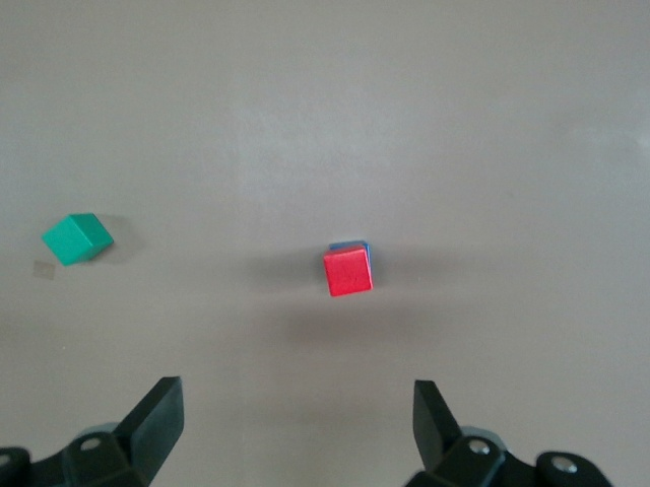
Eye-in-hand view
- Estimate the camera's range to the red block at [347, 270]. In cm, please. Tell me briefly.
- 44.4 centimetres.
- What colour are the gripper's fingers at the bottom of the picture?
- Black
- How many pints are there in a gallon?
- There are eight pints in a gallon.
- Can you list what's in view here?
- Coloured blocks, gripper fingers and a plain surface
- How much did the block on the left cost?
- I can't tell what it cost from a photo.
